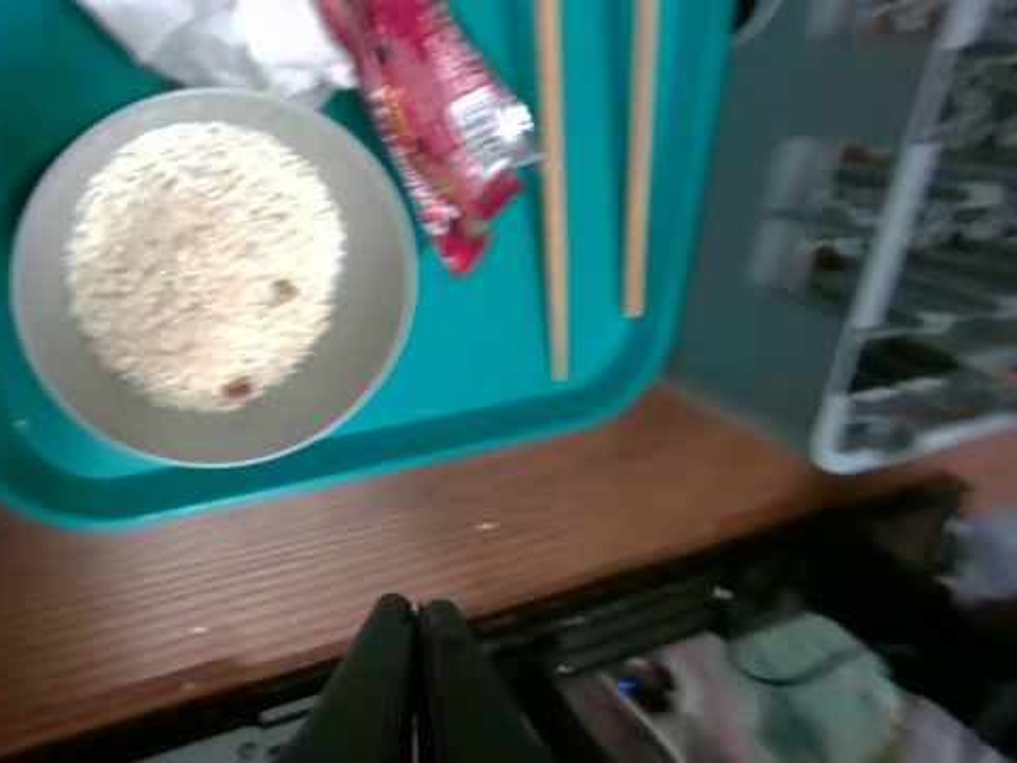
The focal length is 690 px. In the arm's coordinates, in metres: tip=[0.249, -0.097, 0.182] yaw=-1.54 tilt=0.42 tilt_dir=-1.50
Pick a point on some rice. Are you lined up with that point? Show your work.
Rice: pixel (206, 246)
Where the gripper would land: (214, 285)
Offset right in the picture ≈ -0.001 m
Offset up in the picture ≈ 0.013 m
Picture right, in the arm's axes = (cos(yaw), sin(yaw)) = (cos(-1.54), sin(-1.54)) = (0.031, -1.000)
Picture up, in the arm's axes = (-sin(yaw), cos(yaw)) = (1.000, 0.031)
Move = offset right × picture right + offset up × picture up = -0.001 × (0.031, -1.000) + 0.013 × (1.000, 0.031) = (0.013, 0.001) m
Goal = tip + move = (0.249, -0.097) + (0.013, 0.001) = (0.262, -0.096) m
Length of the move = √(0.013² + 0.001²) = 0.013 m
Lined up (within 0.02 m)? 0.013 < 0.02, so yes
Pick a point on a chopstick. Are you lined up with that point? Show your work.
Chopstick: pixel (549, 64)
Where the gripper would land: (214, 285)
Offset right in the picture ≈ 0.124 m
Offset up in the picture ≈ 0.070 m
Picture right, in the arm's axes = (cos(yaw), sin(yaw)) = (cos(-1.54), sin(-1.54)) = (0.031, -1.000)
Picture up, in the arm's axes = (-sin(yaw), cos(yaw)) = (1.000, 0.031)
Move = offset right × picture right + offset up × picture up = 0.124 × (0.031, -1.000) + 0.070 × (1.000, 0.031) = (0.074, -0.122) m
Goal = tip + move = (0.249, -0.097) + (0.074, -0.122) = (0.323, -0.219) m
Length of the move = √(0.074² + (-0.122)²) = 0.143 m
Lined up (within 0.02 m)? 0.143 ≥ 0.02, so no
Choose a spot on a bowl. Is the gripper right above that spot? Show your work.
Bowl: pixel (284, 420)
Where the gripper would land: (214, 285)
Offset right in the picture ≈ 0.017 m
Offset up in the picture ≈ -0.047 m
Picture right, in the arm's axes = (cos(yaw), sin(yaw)) = (cos(-1.54), sin(-1.54)) = (0.031, -1.000)
Picture up, in the arm's axes = (-sin(yaw), cos(yaw)) = (1.000, 0.031)
Move = offset right × picture right + offset up × picture up = 0.017 × (0.031, -1.000) + (-0.047) × (1.000, 0.031) = (-0.046, -0.018) m
Goal = tip + move = (0.249, -0.097) + (-0.046, -0.018) = (0.203, -0.115) m
Length of the move = √((-0.046)² + (-0.018)²) = 0.049 m
Lined up (within 0.02 m)? 0.049 ≥ 0.02, so no
